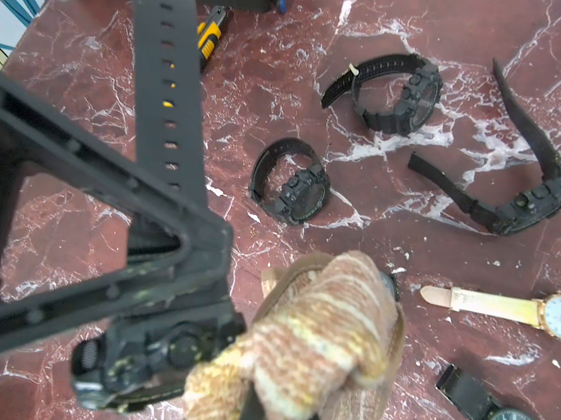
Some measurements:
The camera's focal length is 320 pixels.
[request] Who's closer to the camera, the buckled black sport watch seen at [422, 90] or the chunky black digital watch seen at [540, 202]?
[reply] chunky black digital watch
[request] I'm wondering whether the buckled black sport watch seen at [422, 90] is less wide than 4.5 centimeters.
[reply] Nope.
